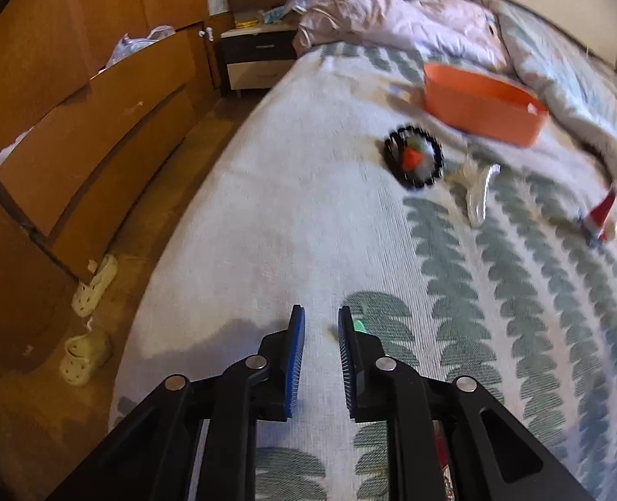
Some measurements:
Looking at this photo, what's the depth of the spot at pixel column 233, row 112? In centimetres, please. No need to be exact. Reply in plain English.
The depth of the spot at pixel column 233, row 112 is 121 cm.
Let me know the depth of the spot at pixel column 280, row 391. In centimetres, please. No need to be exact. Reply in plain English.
The depth of the spot at pixel column 280, row 391 is 7 cm.
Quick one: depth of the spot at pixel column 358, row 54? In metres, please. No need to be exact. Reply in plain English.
The spot at pixel column 358, row 54 lies at roughly 0.51 m from the camera.
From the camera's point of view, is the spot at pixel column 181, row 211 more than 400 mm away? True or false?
true
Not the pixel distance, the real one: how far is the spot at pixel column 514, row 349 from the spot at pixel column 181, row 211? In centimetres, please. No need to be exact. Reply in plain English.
The actual distance between the spot at pixel column 514, row 349 and the spot at pixel column 181, row 211 is close to 92 cm.
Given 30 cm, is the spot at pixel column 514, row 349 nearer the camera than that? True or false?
true
